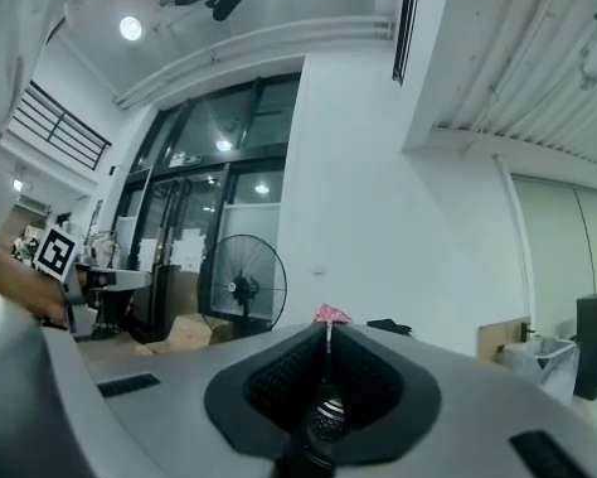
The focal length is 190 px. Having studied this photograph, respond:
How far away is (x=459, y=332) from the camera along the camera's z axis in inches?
44.94

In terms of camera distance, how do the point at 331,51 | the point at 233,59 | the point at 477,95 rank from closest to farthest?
the point at 477,95, the point at 331,51, the point at 233,59

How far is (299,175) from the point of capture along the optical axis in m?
1.823

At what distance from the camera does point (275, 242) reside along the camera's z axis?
2.093 meters

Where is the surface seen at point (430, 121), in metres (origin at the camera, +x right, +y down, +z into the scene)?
(1.058, -0.970, 1.164)

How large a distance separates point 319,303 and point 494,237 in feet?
5.642

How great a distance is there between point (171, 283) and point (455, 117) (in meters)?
3.920

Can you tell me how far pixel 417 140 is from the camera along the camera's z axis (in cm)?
140.7

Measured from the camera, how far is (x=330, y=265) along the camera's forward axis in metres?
1.555

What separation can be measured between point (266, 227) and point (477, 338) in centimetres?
234.9

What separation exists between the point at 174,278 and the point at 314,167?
2.339 metres

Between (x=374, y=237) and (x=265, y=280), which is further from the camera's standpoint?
(x=265, y=280)

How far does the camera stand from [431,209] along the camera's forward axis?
4.650 ft

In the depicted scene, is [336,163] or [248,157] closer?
[336,163]

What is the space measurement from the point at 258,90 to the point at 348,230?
3.170 metres

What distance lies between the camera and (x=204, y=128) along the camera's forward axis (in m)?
3.097

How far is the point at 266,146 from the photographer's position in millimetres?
2352

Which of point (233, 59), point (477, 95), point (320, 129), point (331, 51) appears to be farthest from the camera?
point (233, 59)

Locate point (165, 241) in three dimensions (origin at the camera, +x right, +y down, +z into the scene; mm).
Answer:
(-1944, 55, 2563)

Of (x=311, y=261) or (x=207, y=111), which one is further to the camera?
(x=207, y=111)

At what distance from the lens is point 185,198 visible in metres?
2.701

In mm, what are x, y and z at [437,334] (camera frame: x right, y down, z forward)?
(1082, 796, 1194)

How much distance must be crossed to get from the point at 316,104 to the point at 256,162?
107.1 centimetres
